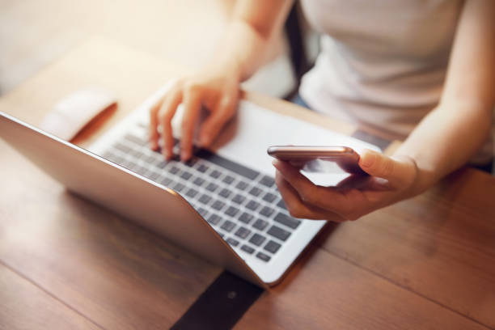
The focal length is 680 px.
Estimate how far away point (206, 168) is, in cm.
84.9
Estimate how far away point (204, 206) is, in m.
0.799
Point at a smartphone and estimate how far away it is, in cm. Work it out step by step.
Location: (318, 155)
Endpoints: (267, 151), (358, 162)
Span in pixels = √((358 - 267)² + (162 - 151)²) = 92 px
Physical span ≈ 8.6 cm
Distance = focal length · physical span / span in pixels = 680 · 8.6 / 92 = 63.6 cm
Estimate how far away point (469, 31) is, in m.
0.820
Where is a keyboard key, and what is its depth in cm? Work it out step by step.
Location: (227, 164)
Endpoints: (196, 152), (256, 176)
Span in pixels = √((256 - 196)² + (176 - 152)²) = 65 px
Physical span ≈ 8.1 cm
Distance = focal length · physical span / span in pixels = 680 · 8.1 / 65 = 84.7 cm
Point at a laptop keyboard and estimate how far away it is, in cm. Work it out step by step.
Location: (217, 195)
Endpoints: (116, 141), (290, 234)
Span in pixels = √((290 - 116)² + (234 - 141)²) = 197 px
Physical span ≈ 23.7 cm
Distance = focal length · physical span / span in pixels = 680 · 23.7 / 197 = 81.8 cm
